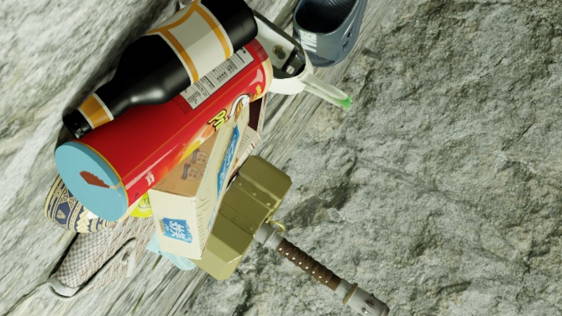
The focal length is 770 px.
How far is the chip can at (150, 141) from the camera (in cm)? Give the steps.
Edge pixels: (66, 186), (271, 75)
Real size across the view ≈ 22.0 cm
Apparent size = √((271 - 66)² + (186 - 75)²) = 233 px
Distance = focal length × real size / apparent size = 770 × 22.0 / 233 = 72.7 cm
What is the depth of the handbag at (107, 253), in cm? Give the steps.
Edge pixels: (48, 280), (151, 237)
Real size across the view ≈ 14.1 cm
Apparent size = √((151 - 48)² + (280 - 237)²) = 112 px
Distance = focal length × real size / apparent size = 770 × 14.1 / 112 = 96.9 cm
